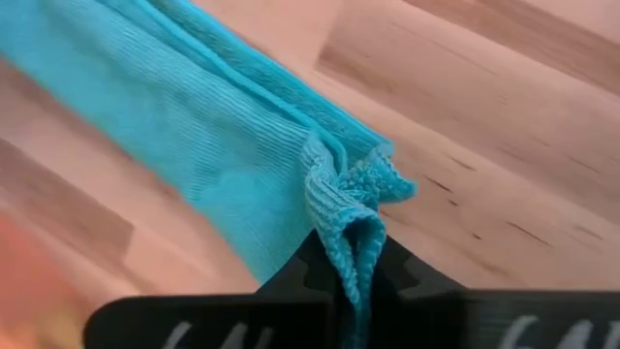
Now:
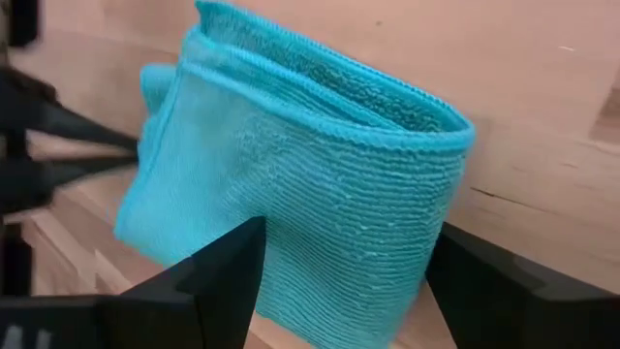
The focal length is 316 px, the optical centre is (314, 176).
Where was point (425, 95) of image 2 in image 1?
[235, 41]
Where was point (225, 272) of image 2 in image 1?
on the gripper
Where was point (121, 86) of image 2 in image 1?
out of view
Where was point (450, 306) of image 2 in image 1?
on the gripper
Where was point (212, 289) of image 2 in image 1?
on the gripper
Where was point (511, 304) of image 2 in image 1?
on the gripper
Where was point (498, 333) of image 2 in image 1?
on the gripper
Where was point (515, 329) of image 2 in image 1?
on the gripper
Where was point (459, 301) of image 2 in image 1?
on the gripper
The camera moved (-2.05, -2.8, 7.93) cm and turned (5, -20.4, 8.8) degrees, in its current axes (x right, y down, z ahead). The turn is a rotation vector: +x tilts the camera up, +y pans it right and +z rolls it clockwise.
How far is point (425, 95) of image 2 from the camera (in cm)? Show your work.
In image 1: (235, 41)
Lens distortion: small
With the camera's turn undone = (235, 41) rotated by (-5, 20.4, -8.8) degrees = (333, 81)
Shift in x = 333 − 425 = -92 px
Pixels from centre = 333 − 314 = 19 px
Depth = (focal length × move right − pixels from centre × move ahead) ÷ shift = (316 × (-2.05) − 19 × 7.93) ÷ (-92) = (-647.8 − 150.67) ÷ (-92) = -798.47 ÷ (-92) = 8.7 cm
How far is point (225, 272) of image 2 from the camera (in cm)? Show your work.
In image 1: it moves with the camera, so can't triangulate
Depth ≈ 6.9 cm
